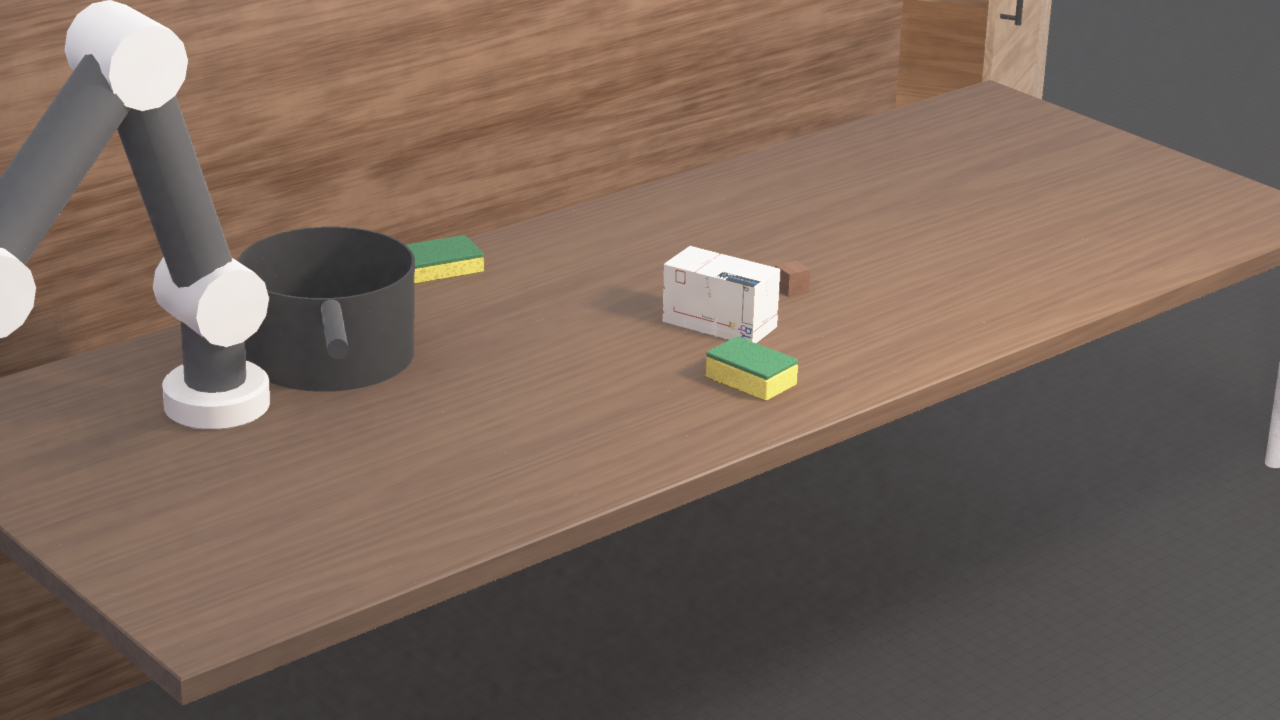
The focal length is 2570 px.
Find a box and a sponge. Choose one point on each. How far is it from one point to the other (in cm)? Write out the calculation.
Box: at (720, 295), depth ≈ 299.3 cm
Sponge: at (446, 258), depth ≈ 313.7 cm
Gap across the image ≈ 33.3 cm
Depth gap = 313.7 − 299.3 = 14.4 cm
Total distance = √(gap across the image² + depth gap²) = √(33.3² + 14.4²) = 36.3 cm
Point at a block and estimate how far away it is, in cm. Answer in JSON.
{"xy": [793, 278], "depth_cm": 311.4}
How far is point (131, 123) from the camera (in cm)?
260.6
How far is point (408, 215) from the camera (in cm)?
344.8
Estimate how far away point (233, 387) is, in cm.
279.3
